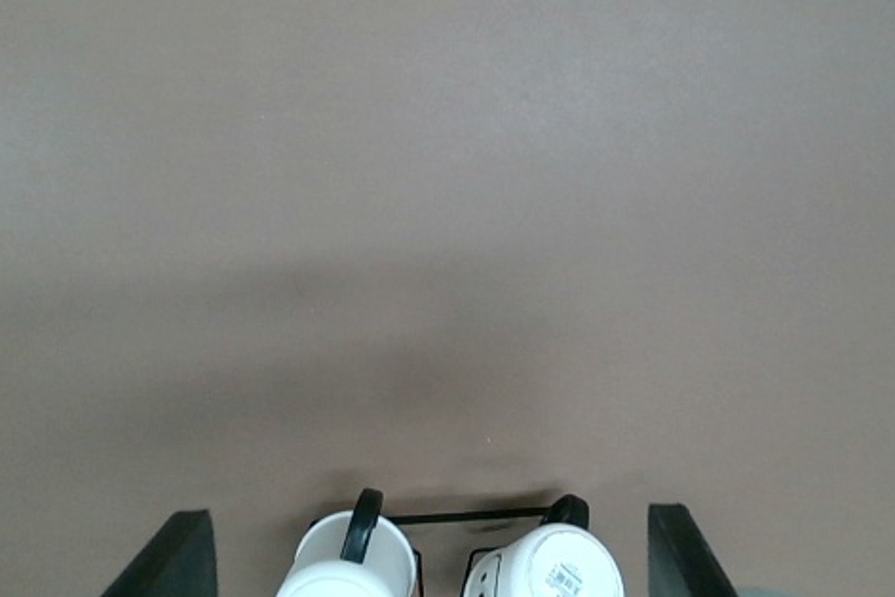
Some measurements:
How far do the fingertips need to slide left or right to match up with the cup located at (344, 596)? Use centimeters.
Probably 7.5 centimeters to the left.

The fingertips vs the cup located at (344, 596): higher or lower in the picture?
The fingertips are higher in the picture.

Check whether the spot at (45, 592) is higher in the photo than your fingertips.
No.

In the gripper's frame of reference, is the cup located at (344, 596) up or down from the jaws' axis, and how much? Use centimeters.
Go 19.9 centimeters down.

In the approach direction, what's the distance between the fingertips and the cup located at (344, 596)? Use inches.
11.5 inches more.

